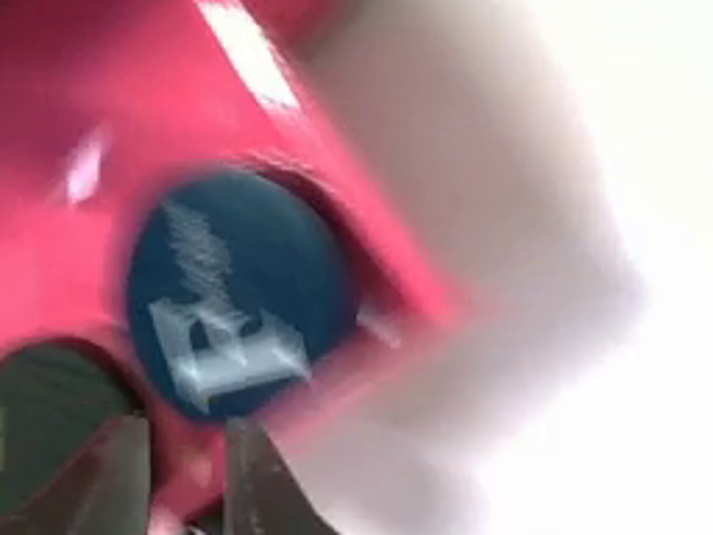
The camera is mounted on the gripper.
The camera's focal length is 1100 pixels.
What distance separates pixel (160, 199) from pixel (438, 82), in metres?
Straight line: 0.10 metres.
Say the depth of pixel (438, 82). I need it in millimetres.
Approximately 317 millimetres.
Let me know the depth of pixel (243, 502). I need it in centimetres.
I'd say 11 centimetres.
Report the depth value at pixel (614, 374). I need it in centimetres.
29 centimetres.
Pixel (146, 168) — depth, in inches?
11 inches from the camera.
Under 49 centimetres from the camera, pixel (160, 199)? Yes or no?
yes
